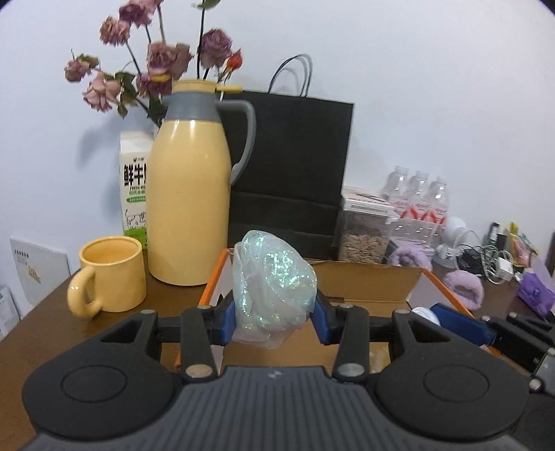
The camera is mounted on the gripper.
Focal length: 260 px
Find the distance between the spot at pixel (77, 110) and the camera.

Roughly 53.0cm

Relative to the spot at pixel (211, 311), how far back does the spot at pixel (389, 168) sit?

Roughly 47.3cm

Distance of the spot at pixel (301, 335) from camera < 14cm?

No

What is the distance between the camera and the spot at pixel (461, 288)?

Roughly 39.6cm

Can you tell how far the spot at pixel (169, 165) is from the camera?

Roughly 33.1cm

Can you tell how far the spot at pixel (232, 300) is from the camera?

Roughly 12.3cm

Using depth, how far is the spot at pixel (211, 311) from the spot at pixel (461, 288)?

Roughly 48.8cm

